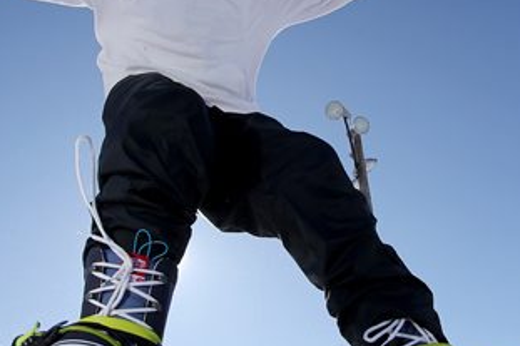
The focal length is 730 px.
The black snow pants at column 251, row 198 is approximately 0.4m in width.
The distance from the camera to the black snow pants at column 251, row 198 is 1.7m.
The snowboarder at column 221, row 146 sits 1.8m from the camera.
